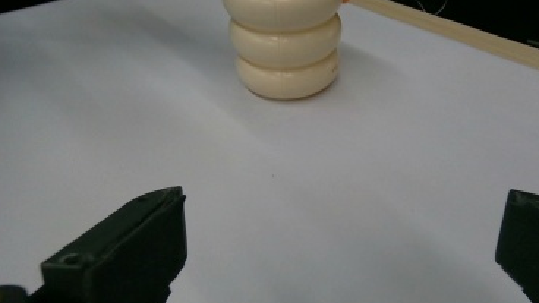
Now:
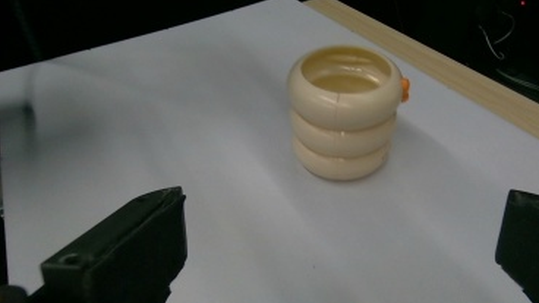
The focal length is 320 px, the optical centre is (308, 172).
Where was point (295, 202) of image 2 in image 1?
[245, 126]
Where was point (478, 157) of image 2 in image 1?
[425, 69]
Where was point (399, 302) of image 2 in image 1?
[366, 195]
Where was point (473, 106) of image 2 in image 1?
[415, 30]
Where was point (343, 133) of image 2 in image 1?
[286, 37]
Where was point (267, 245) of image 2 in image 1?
[219, 166]
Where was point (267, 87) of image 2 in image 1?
[204, 33]
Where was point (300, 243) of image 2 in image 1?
[256, 160]
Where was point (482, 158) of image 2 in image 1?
[429, 70]
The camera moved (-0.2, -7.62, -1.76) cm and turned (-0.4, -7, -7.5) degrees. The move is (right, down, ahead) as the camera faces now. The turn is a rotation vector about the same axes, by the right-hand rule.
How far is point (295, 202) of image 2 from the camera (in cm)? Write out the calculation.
Same point in image 1: (245, 126)
Lens distortion: small
Without the rotation = (245, 126) rotated by (0.4, 7, 7.5) degrees = (291, 119)
Shift in y = 119 − 202 = -83 px
Pixels from centre = 119 − 172 = -53 px
Depth = (focal length × move down − pixels from centre × move ahead) ÷ shift = (320 × (-7.62) − (-53) × (-1.76)) ÷ (-83) = (-2438.4 − 93.28) ÷ (-83) = -2531.68 ÷ (-83) = 30.5 cm
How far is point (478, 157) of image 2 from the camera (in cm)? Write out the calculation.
Same point in image 1: (425, 69)
Lens distortion: small
Without the rotation = (425, 69) rotated by (0.4, 7, 7.5) degrees = (486, 80)
Shift in y = 80 − 157 = -77 px
Pixels from centre = 80 − 172 = -92 px
Depth = (focal length × move down − pixels from centre × move ahead) ÷ shift = (320 × (-7.62) − (-92) × (-1.76)) ÷ (-77) = (-2438.4 − 161.92) ÷ (-77) = -2600.32 ÷ (-77) = 33.8 cm
